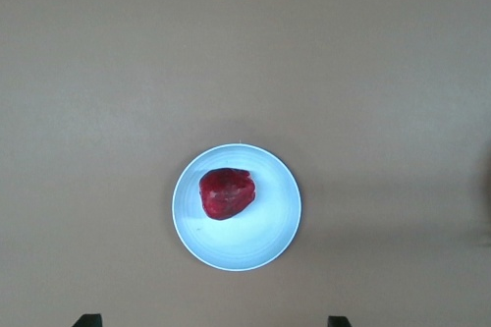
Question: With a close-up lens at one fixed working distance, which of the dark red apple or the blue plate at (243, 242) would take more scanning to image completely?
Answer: the blue plate

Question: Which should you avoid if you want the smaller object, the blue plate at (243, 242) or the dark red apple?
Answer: the blue plate

